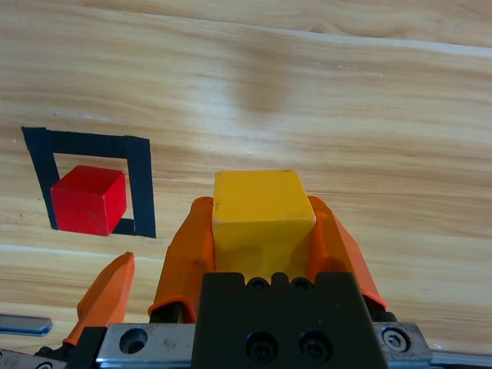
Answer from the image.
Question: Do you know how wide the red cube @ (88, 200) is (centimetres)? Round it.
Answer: The red cube @ (88, 200): about 6 cm.

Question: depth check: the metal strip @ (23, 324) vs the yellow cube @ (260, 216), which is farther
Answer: That would be the metal strip.

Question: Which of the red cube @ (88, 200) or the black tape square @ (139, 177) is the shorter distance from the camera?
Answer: The red cube is the nearer one.

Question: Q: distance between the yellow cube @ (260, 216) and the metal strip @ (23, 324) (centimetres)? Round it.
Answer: 39 cm or so.

